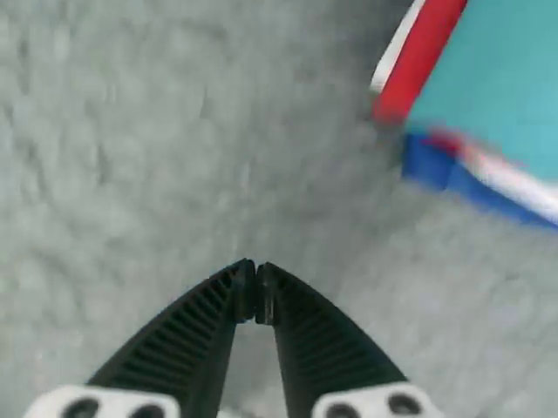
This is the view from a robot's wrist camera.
Which is nearer in depth, pixel [180, 192] or pixel [233, 316]?
pixel [233, 316]
How far into the scene is pixel [16, 302], counting from the camera? Give it in cm. A rough figure will do.
25
I'd like to know the distance between pixel [359, 111] and pixel [529, 352]. Give it in cm. A rough figure will do.
19
distance camera pixel [529, 352]
Give it in cm. A rough figure will do.
25
need distance pixel [233, 316] to pixel [446, 353]
Give it in cm. A rough figure will do.
19
Judge whether pixel [406, 321] lies more than 10 centimetres away from the camera. Yes or no?
yes
